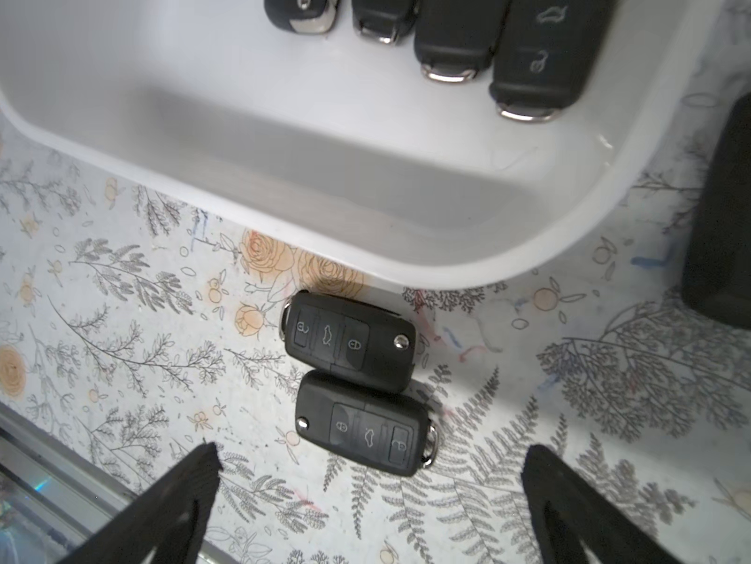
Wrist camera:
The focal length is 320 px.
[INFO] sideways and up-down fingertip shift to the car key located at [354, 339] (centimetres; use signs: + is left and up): [+0.8, +0.2]
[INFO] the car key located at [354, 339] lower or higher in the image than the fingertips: higher
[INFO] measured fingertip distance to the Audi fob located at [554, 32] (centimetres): 14.6
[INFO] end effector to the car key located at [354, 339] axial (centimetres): 5.4
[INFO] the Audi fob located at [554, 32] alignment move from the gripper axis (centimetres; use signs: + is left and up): [-6.2, +11.1]
